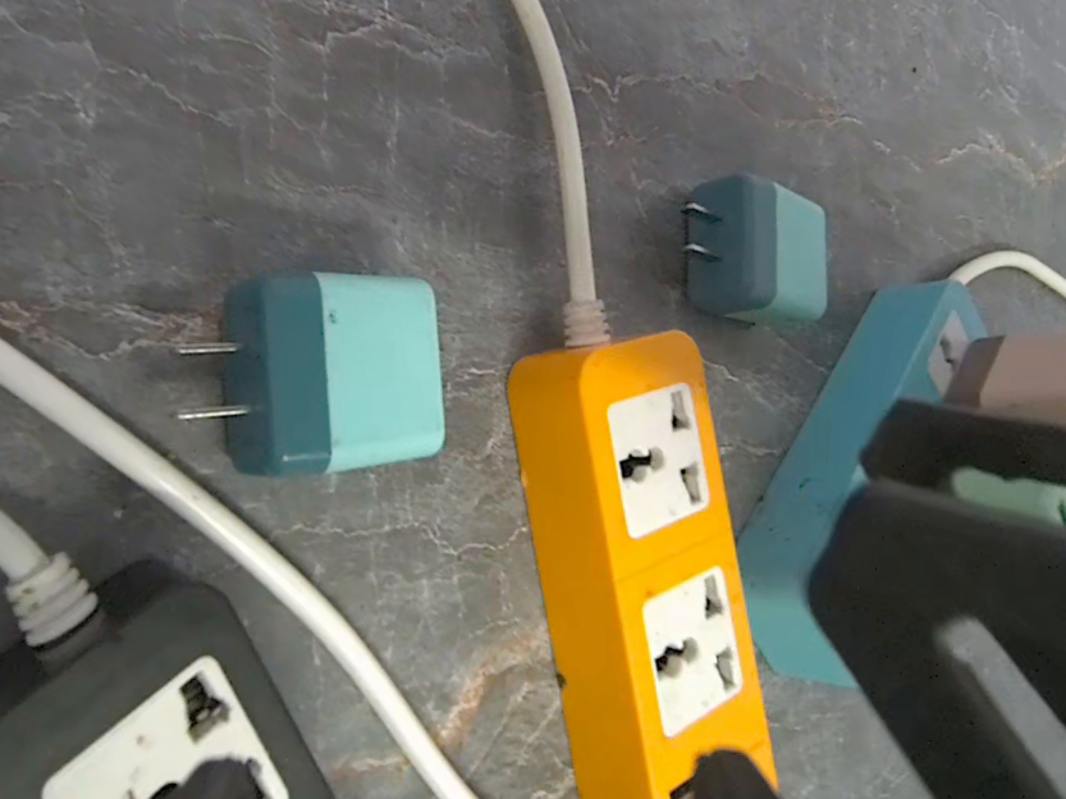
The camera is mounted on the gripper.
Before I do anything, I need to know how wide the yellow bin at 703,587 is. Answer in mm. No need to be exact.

yellow bin not visible

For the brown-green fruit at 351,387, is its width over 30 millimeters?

not in frame

